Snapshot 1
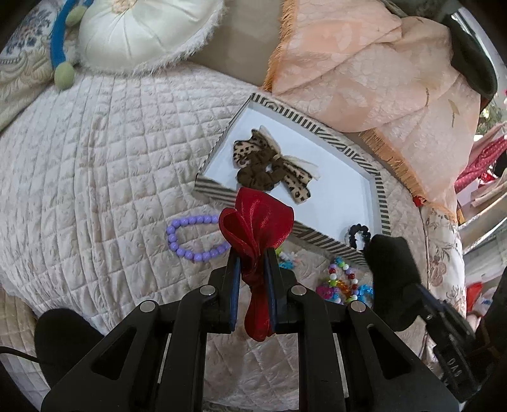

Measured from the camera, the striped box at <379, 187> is 361 mm away.
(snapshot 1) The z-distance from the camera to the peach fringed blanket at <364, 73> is 318 mm.
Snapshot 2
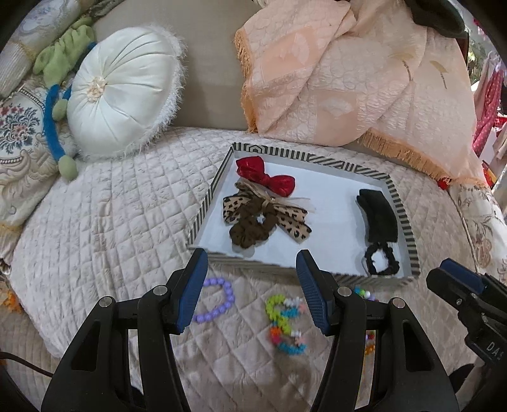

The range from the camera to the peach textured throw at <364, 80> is 311 mm.
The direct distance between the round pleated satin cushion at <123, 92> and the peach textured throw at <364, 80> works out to 533 mm.
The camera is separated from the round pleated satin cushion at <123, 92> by 304 mm.
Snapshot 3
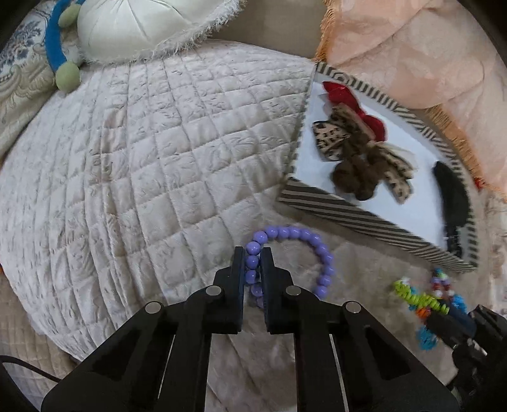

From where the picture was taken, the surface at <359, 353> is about 42 mm away.
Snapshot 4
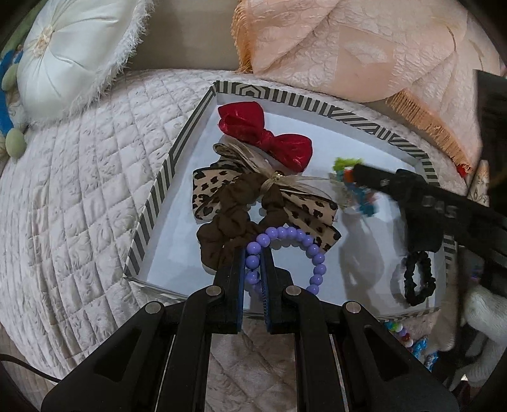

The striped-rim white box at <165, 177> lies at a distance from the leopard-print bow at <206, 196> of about 37 mm.
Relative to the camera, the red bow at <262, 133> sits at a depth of 177 mm.
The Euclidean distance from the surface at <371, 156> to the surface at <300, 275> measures 187 mm.
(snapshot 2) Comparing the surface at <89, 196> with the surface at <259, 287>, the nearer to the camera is the surface at <259, 287>.
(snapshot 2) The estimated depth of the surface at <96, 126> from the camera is 321 mm.
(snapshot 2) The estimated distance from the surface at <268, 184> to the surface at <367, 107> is 296 mm.
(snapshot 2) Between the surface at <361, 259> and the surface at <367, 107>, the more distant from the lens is the surface at <367, 107>.
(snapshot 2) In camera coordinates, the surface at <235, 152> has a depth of 370 mm.
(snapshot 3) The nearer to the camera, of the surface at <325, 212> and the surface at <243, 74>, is the surface at <325, 212>.
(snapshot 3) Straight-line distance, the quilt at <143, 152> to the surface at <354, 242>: 207 mm.
